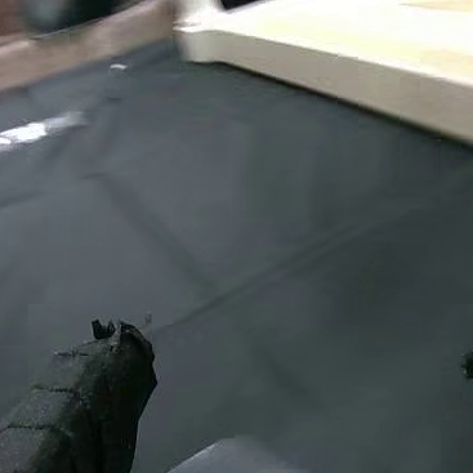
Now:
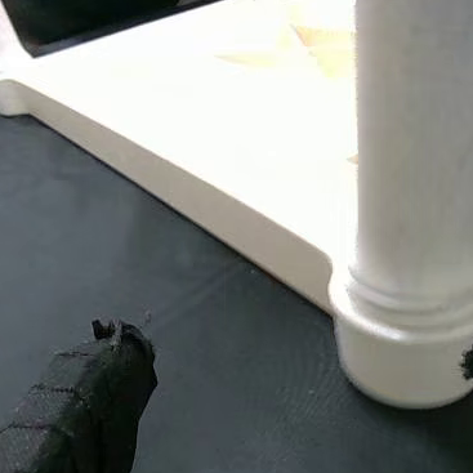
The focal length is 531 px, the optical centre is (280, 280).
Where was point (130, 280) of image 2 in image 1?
[334, 197]
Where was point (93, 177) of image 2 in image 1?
[285, 117]
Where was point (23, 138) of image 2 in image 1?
[216, 85]
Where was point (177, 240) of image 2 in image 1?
[371, 169]
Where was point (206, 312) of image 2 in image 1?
[406, 224]
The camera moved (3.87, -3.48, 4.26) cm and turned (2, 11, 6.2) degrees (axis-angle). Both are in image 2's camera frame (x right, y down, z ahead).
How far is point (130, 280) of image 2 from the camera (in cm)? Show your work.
Same point in image 1: (334, 197)
Lens distortion: small
Corrected for the turn = (334, 197) rotated by (-2, -11, -6.2) degrees = (224, 216)
Parallax in x = 224 - 130 = 94 px
Pixels from centre = 224 - 280 = -56 px
Depth = (focal length * move right - pixels from centre * move ahead) / parallax = (531 * 3.87 - (-56) * 4.26) / 94 = (2054.97 - (-238.56)) / 94 = 2293.53 / 94 = 24.4 cm
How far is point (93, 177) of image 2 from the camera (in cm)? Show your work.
Same point in image 1: (285, 117)
Lens distortion: small
Corrected for the turn = (285, 117) rotated by (-2, -11, -6.2) degrees = (166, 140)
Parallax in x = 166 - 93 = 73 px
Pixels from centre = 166 - 280 = -114 px
Depth = (focal length * move right - pixels from centre * move ahead) / parallax = (531 * 3.87 - (-114) * 4.26) / 73 = (2054.97 - (-485.64)) / 73 = 2540.61 / 73 = 34.8 cm
